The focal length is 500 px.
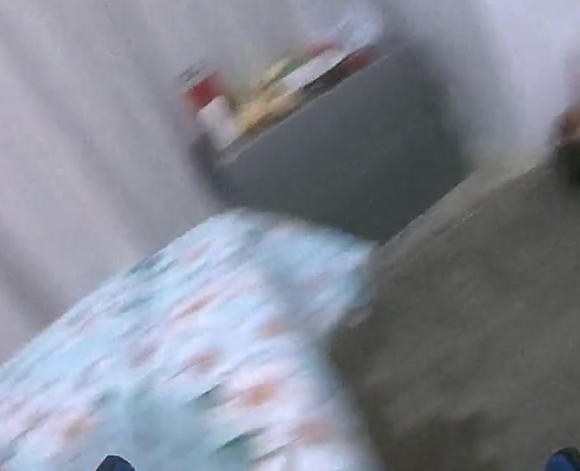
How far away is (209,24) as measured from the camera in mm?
1217

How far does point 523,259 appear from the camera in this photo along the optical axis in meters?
0.949

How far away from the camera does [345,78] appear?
3.468 feet

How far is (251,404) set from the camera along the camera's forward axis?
29.2cm

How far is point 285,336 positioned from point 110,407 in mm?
147

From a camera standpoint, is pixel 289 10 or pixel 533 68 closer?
pixel 533 68

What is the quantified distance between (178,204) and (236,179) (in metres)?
0.259

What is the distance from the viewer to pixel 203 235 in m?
0.544

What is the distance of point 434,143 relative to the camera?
3.911ft

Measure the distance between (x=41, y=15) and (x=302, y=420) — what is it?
1092mm

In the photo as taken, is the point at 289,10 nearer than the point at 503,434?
No

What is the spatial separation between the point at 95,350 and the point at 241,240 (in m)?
0.173

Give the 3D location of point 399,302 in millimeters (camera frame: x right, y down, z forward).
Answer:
(229, 139, 1035)

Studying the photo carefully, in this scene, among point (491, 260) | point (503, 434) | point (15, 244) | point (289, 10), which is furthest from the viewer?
point (289, 10)

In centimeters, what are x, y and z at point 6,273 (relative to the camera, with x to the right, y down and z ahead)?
(-71.7, 6.6, 112.4)

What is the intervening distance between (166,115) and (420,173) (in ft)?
2.052

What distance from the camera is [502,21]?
104.0cm

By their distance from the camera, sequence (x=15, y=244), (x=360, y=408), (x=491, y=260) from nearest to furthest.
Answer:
(x=360, y=408) → (x=491, y=260) → (x=15, y=244)

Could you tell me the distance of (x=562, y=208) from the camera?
1.004 metres

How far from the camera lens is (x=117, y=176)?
1145mm

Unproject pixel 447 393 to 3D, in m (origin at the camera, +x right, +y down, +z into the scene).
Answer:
(0.267, 0.265, 0.793)

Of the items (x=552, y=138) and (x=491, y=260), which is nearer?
(x=491, y=260)

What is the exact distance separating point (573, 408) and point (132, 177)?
1036 mm
